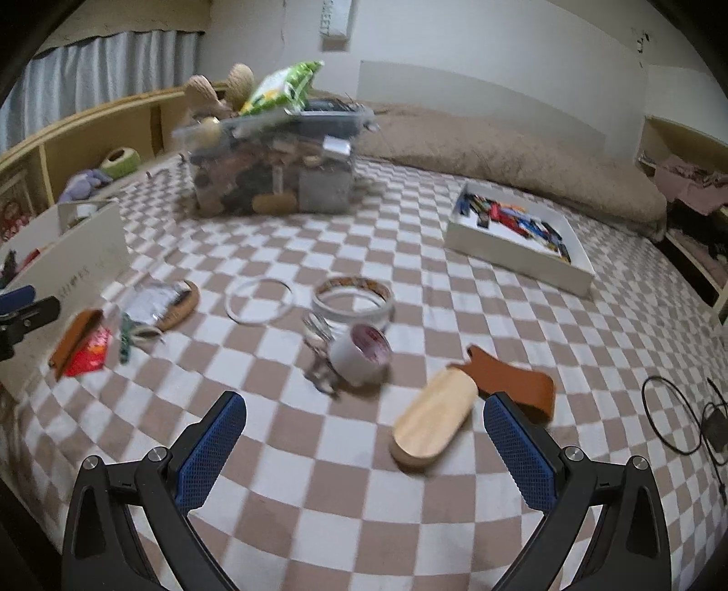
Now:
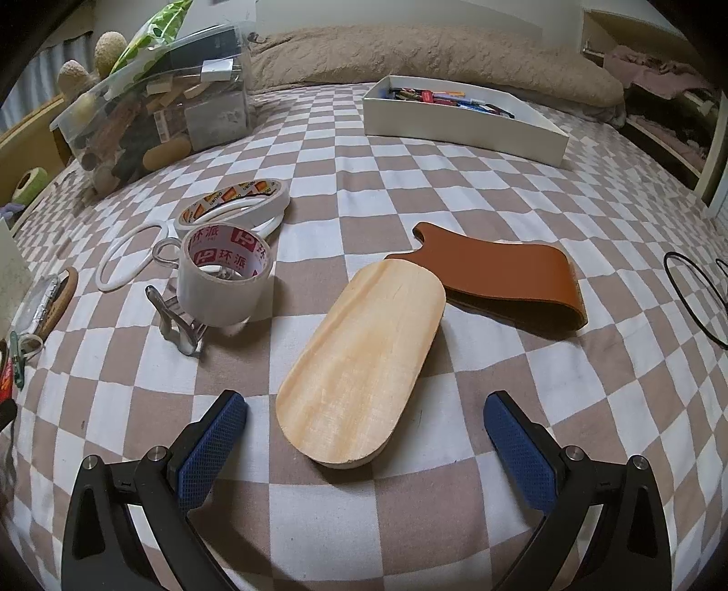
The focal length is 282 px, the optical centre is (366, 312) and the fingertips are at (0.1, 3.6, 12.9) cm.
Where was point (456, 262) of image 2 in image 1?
[487, 374]
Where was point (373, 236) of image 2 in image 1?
[442, 346]
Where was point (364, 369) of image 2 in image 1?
[435, 419]
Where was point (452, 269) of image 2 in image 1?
[484, 377]
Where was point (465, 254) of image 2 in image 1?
[493, 371]
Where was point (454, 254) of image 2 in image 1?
[487, 369]
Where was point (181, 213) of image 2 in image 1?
[314, 288]
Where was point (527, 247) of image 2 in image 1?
[528, 373]
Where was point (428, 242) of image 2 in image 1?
[474, 359]
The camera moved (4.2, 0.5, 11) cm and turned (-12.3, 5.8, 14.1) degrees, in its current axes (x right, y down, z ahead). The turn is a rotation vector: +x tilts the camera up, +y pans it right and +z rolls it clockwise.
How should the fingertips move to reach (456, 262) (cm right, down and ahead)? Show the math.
Same point in image 1: (487, 374)
Lens distortion: too large to triangulate
Estimated depth ≈ 13.8 cm
Right of the camera ≈ 4.6 cm
Down from the camera ≈ -2.6 cm
Offset = (right, down, depth) - fingertips = (4.6, -2.6, 13.8) - (0.1, 3.6, 12.9) = (4.5, -6.2, 0.9) cm
Between the fingers? no
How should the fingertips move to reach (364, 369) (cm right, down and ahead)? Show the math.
Same point in image 1: (435, 419)
Lens distortion: too large to triangulate
Estimated depth ≈ 8.9 cm
Right of the camera = (x - centre x) · depth / focal length = (364 - 366) · 8.9 / 282 = -0.1 cm
Down from the camera = (y - centre y) · depth / focal length = (369 - 312) · 8.9 / 282 = 1.8 cm
Offset = (right, down, depth) - fingertips = (-0.1, 1.8, 8.9) - (0.1, 3.6, 12.9) = (-0.2, -1.8, -4.0) cm
Between the fingers? no
